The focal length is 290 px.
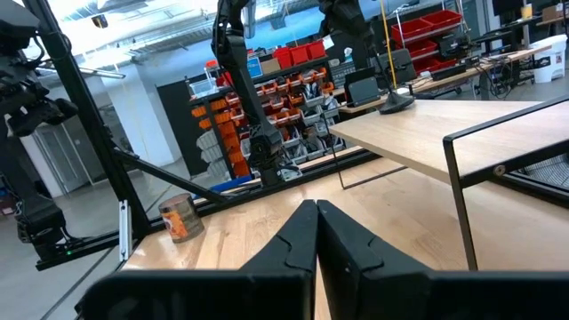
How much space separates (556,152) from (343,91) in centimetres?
246.6

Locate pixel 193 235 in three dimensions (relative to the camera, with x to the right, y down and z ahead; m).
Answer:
(-0.211, 0.164, 0.649)

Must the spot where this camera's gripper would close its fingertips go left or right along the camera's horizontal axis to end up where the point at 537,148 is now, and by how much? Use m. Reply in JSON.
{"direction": "right", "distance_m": 0.195}

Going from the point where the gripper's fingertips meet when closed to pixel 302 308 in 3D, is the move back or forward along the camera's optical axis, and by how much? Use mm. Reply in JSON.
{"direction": "back", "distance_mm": 73}

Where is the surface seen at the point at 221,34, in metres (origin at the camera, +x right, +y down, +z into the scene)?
(-0.148, -0.295, 0.658)

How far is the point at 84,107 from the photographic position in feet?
2.18

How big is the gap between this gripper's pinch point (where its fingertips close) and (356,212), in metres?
0.44

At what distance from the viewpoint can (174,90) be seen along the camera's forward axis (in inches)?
162.94

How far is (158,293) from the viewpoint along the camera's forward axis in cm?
3.5

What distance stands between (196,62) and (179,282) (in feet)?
16.85

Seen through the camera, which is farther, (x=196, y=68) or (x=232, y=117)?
(x=196, y=68)

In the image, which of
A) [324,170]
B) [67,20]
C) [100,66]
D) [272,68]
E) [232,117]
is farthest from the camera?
[100,66]

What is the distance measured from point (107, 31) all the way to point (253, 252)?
5.05 metres

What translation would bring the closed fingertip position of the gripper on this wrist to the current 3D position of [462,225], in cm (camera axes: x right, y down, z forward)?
(13.9, 3.5, 13.2)

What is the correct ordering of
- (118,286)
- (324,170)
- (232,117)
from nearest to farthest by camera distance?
(118,286)
(324,170)
(232,117)

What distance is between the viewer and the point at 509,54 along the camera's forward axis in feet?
8.39

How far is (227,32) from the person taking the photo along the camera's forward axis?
66.4 centimetres

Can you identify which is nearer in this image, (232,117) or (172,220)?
(172,220)

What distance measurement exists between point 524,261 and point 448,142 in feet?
0.67

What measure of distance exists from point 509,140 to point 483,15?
5091 mm

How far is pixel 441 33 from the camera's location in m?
3.94

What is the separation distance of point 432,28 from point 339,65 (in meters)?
1.41

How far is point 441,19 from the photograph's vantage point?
396.4 cm

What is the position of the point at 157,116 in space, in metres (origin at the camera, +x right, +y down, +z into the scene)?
(-2.159, -0.783, 4.808)

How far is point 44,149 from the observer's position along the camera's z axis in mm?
4375

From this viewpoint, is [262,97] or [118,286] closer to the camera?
[118,286]

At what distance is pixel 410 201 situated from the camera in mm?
511
